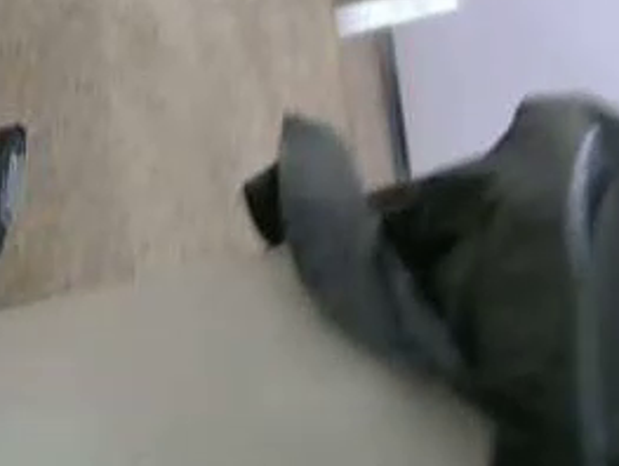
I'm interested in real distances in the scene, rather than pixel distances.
point-to-point distance the spot at pixel (88, 142)–the spot at pixel (102, 22) - 6.2 cm.
closest to lens, the spot at pixel (236, 10) or the spot at pixel (88, 142) - The spot at pixel (88, 142).
the spot at pixel (476, 76) depth - 91.9 cm.
the spot at pixel (102, 22) camera distance - 45.8 cm.
the spot at pixel (137, 253) depth value - 47.1 cm.
Euclidean the spot at pixel (236, 10)–the spot at pixel (476, 76) - 39.6 cm.
